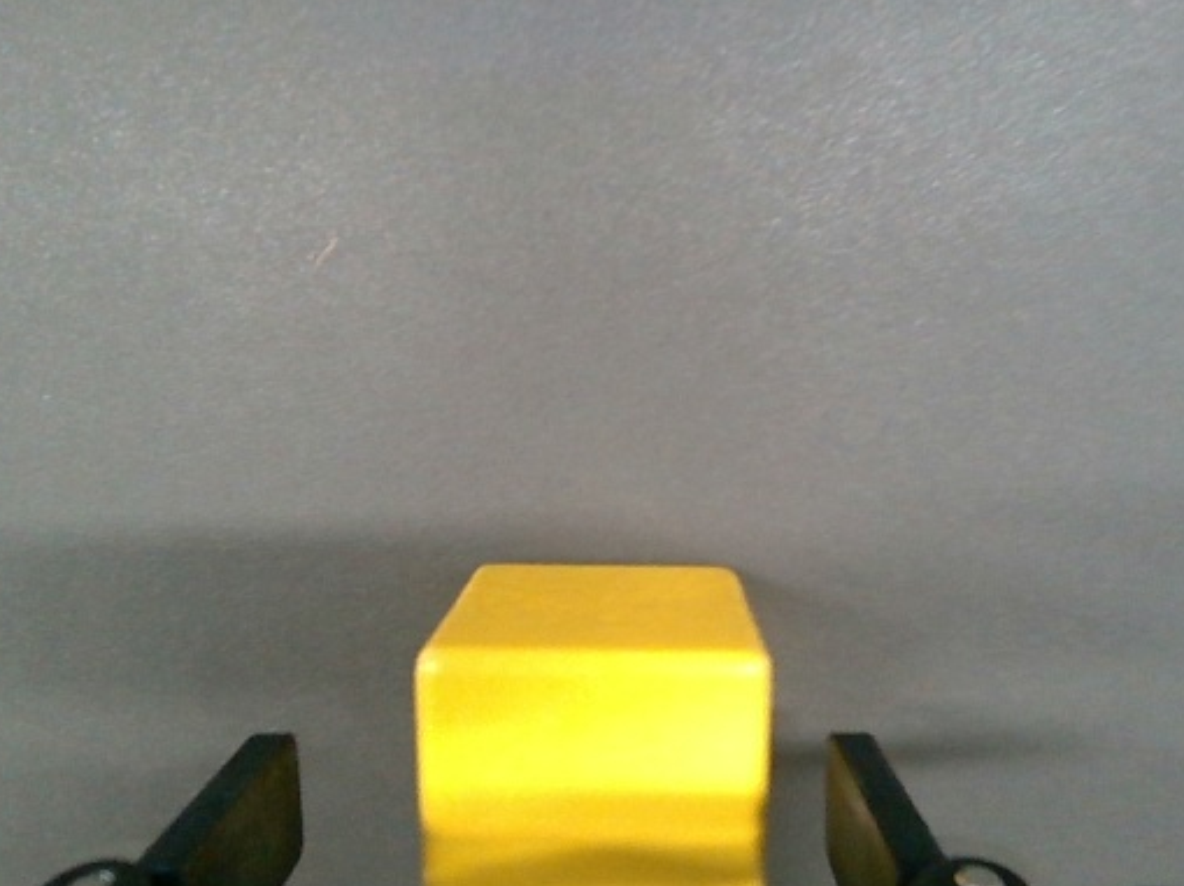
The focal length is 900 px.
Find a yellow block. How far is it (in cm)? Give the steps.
Location: (589, 694)
Edges: (420, 763), (766, 770)
Apparent span = sqrt((766 - 420)^2 + (770 - 763)^2) = 346 px
True span ≈ 4.9 cm
Distance = focal length * true span / apparent span = 900 * 4.9 / 346 = 12.7 cm
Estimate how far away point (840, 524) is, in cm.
17.4
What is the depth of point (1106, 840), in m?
0.180
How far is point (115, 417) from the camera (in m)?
0.174
